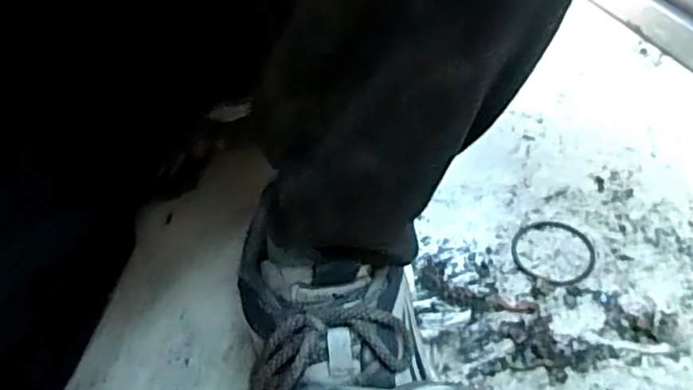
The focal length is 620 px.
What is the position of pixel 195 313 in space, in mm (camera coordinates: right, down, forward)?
(-104, 82, 429)

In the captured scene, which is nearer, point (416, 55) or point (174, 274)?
point (416, 55)

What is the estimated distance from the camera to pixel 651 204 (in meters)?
0.475

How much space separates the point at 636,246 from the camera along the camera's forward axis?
0.448 meters

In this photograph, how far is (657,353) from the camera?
391 millimetres

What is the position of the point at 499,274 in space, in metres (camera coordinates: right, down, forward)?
(0.107, 0.056, 0.437)

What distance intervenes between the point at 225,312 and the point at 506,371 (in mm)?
188

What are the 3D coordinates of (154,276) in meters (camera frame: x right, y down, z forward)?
(-0.140, 0.060, 0.456)

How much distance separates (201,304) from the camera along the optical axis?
1.420ft

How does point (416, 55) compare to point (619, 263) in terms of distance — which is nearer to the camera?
point (416, 55)

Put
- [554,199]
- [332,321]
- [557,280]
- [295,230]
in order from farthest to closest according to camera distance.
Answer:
[554,199]
[557,280]
[332,321]
[295,230]

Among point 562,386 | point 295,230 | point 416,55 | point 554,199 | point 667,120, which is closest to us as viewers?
point 416,55

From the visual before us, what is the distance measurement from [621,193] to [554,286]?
0.110 meters

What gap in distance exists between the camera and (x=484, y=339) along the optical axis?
1.324ft

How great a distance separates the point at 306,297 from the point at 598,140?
13.21 inches

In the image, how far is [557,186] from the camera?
492mm

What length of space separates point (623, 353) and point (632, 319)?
0.027 m

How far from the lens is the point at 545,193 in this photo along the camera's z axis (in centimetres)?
48.8

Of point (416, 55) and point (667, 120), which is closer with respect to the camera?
point (416, 55)

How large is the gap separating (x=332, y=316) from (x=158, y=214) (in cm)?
23.5

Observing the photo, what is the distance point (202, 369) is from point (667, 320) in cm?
30.2

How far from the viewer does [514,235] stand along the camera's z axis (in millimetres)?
460

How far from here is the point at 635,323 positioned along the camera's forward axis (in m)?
0.404
